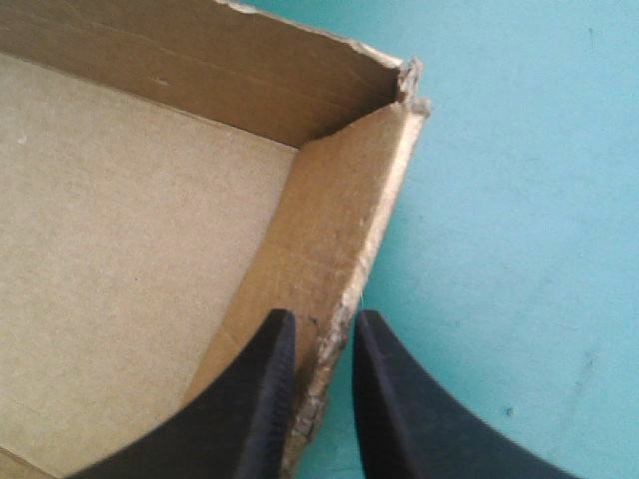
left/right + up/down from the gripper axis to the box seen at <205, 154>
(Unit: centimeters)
5.4 centimeters to the left, 2.0 centimeters up

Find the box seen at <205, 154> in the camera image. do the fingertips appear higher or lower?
lower

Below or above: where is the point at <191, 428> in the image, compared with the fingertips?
below

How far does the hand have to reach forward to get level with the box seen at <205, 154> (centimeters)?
11.8 centimeters

